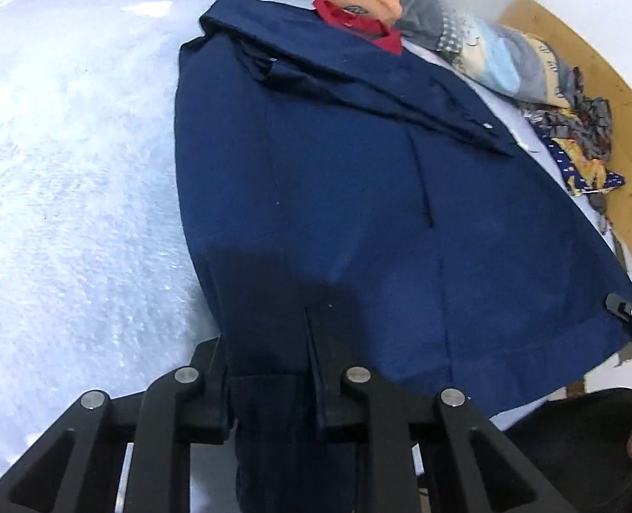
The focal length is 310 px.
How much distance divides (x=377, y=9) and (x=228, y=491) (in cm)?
80.0

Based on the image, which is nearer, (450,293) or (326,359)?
(326,359)

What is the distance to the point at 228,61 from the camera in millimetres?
254

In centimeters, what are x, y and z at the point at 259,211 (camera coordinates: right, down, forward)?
(-3.3, -2.6, 18.0)

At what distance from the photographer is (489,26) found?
0.672m

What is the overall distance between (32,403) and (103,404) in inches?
4.25

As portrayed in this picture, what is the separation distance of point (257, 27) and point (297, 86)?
5.65 inches

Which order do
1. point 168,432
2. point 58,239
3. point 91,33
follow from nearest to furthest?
point 168,432 < point 58,239 < point 91,33

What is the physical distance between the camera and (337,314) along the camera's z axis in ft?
0.635

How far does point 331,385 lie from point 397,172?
0.236 metres

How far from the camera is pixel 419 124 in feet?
1.129

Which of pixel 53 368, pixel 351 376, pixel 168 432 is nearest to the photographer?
pixel 168 432

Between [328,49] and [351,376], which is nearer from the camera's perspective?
[351,376]

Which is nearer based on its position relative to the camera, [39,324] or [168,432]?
[168,432]

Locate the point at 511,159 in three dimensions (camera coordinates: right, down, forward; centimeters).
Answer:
(34.1, -15.6, 44.0)

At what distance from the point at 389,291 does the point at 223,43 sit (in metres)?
0.304

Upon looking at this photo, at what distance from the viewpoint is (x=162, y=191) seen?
0.617 ft

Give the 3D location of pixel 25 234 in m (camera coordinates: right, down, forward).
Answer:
(-0.178, -0.011, 0.131)

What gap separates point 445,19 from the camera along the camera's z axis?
54.1 cm

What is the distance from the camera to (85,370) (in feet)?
0.404

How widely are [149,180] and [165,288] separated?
0.259 feet

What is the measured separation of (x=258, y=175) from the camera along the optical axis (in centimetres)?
19.4

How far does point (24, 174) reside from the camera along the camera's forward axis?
0.468 ft
